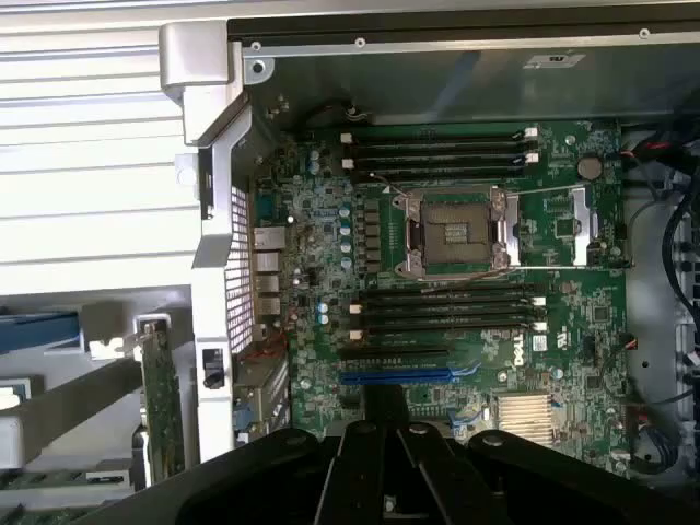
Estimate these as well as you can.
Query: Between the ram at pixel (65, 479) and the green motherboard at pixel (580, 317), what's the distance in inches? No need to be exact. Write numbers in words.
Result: Eighteen inches
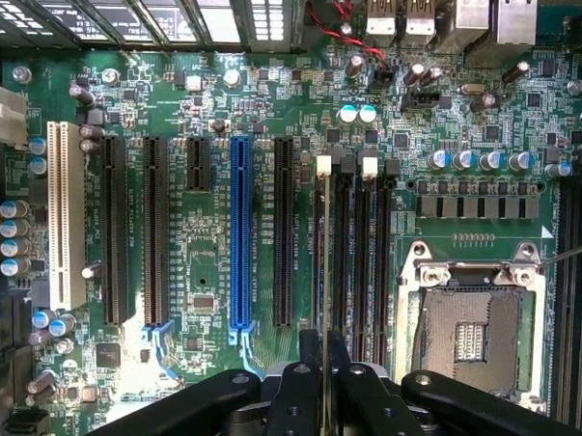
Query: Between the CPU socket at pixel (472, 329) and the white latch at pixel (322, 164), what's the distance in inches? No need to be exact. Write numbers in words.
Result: Four inches
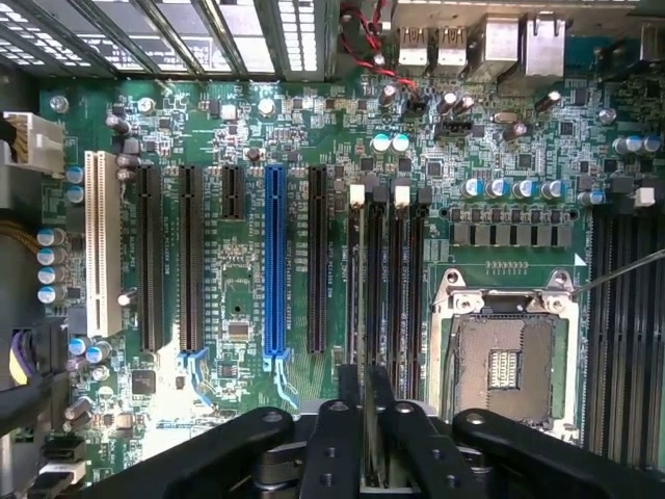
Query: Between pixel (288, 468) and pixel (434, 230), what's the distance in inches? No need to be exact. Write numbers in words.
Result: Five inches
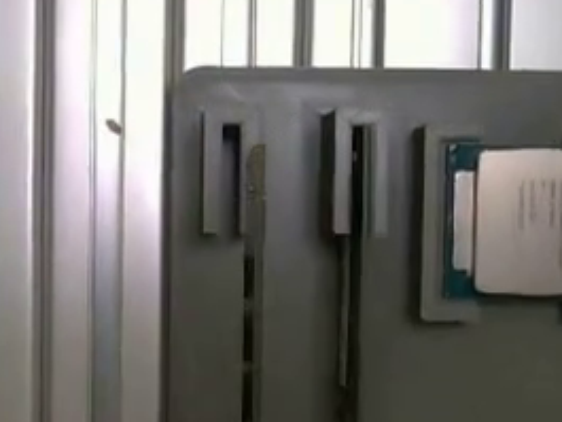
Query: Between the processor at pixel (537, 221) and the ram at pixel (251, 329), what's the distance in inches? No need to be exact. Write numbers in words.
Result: Four inches
